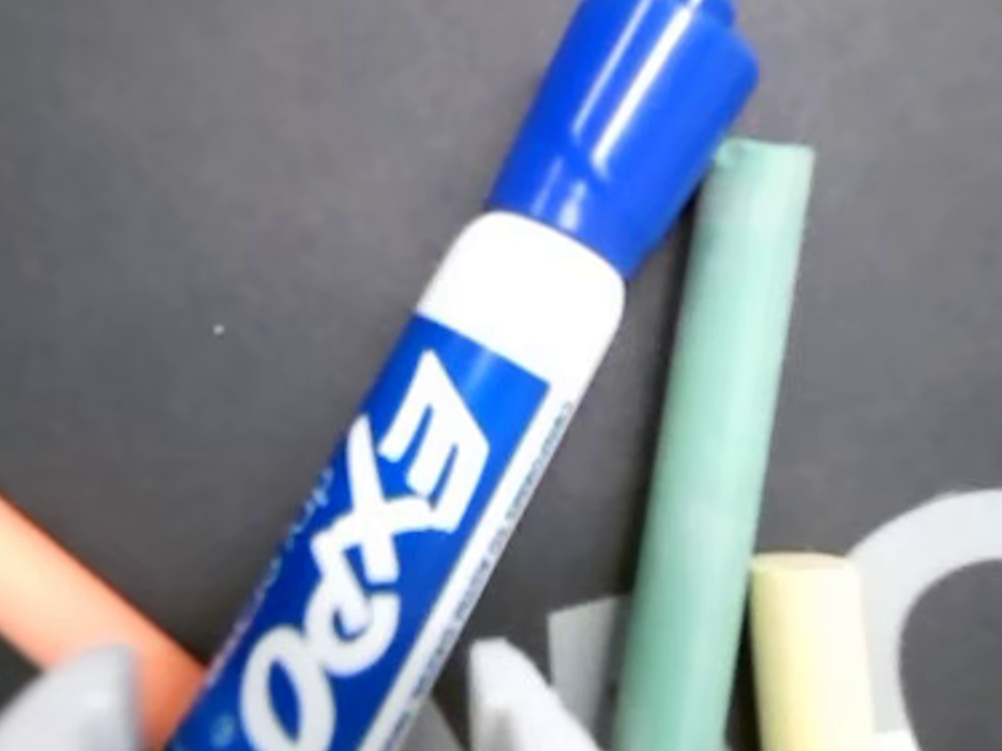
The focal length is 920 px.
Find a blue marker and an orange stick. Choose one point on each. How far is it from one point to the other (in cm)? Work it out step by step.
Blue marker: pixel (484, 453), depth ≈ 7.5 cm
Orange stick: pixel (17, 573), depth ≈ 9.4 cm
Difference in the image plane ≈ 4.9 cm
Depth difference = 9.4 - 7.5 = 1.9 cm
Straight-line distance = sqrt(difference in the image plane^2 + depth difference^2) = sqrt(4.9^2 + 1.9^2) = 5.3 cm
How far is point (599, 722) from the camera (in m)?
0.092
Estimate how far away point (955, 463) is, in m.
0.089
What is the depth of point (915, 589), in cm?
8.9
